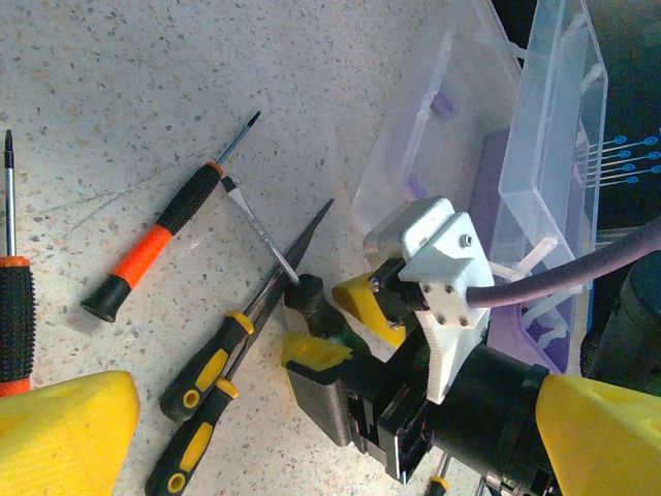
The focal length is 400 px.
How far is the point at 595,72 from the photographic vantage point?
37.4 centimetres

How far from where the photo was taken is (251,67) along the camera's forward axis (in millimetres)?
248

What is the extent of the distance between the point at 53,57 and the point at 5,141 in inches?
1.73

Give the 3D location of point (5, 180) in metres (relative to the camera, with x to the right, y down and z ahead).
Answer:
(-0.128, -0.027, 0.157)

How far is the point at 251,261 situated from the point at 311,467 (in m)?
0.141

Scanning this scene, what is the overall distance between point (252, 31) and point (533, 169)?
0.189 meters

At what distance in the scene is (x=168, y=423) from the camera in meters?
0.198

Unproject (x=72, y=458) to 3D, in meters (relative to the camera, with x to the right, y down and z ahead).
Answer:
(-0.047, 0.038, 0.073)

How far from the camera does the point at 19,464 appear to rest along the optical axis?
6.1 cm

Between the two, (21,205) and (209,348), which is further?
(209,348)

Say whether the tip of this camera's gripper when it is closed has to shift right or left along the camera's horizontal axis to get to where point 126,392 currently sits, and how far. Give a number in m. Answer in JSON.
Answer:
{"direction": "left", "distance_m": 0.047}

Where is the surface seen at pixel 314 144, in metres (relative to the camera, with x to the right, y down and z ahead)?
(-0.011, -0.072, 0.282)

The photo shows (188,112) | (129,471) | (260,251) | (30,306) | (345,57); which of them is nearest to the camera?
(30,306)

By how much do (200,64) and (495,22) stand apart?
484mm

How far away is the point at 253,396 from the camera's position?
0.766ft

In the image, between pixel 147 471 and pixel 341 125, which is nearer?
pixel 147 471

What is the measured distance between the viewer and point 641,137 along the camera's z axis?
26.24 inches

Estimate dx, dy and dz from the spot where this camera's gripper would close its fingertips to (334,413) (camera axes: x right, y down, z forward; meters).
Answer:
(0.001, 0.049, 0.107)

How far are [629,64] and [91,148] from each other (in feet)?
2.304

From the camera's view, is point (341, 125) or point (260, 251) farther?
point (341, 125)

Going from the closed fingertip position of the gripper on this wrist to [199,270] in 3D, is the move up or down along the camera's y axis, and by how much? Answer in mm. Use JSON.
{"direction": "up", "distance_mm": 22}

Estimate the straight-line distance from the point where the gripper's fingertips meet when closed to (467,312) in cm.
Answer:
7.5

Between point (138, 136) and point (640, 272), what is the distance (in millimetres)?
216

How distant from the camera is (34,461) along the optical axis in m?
0.064

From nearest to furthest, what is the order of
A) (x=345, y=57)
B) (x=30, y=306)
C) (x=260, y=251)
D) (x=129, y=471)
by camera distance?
(x=30, y=306), (x=129, y=471), (x=260, y=251), (x=345, y=57)

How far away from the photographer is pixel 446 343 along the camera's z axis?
0.165 metres

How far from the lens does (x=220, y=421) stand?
21.7cm
